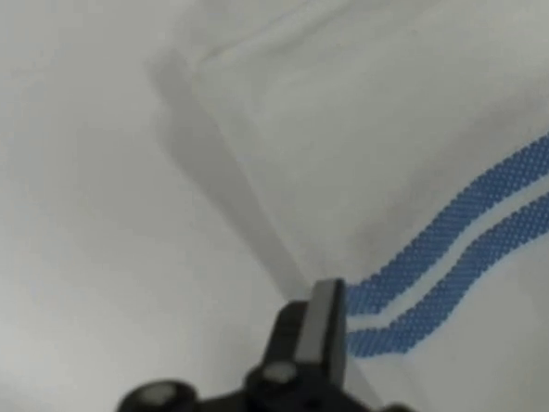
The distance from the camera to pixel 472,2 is 18.2 cm.
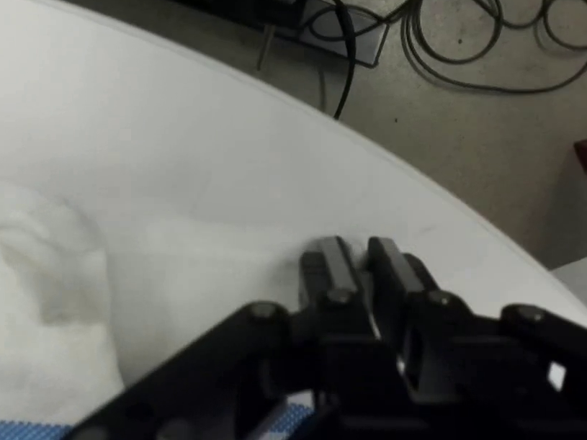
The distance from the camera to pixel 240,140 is 16.0 cm.
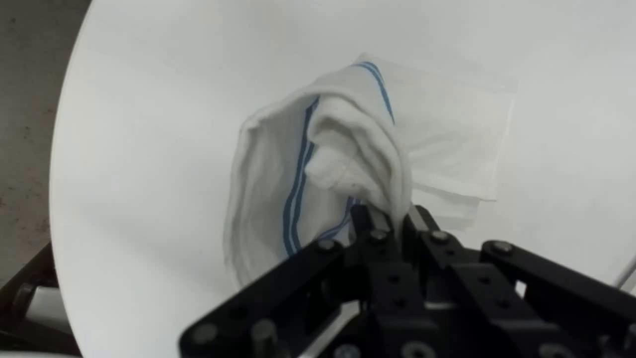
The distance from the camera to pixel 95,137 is 31.1 cm.
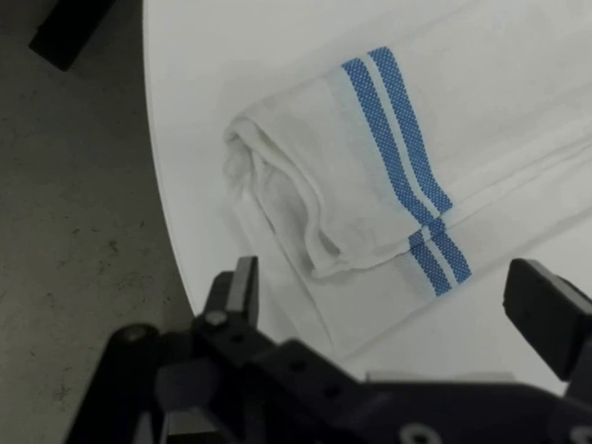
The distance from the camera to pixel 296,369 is 9.2 cm.
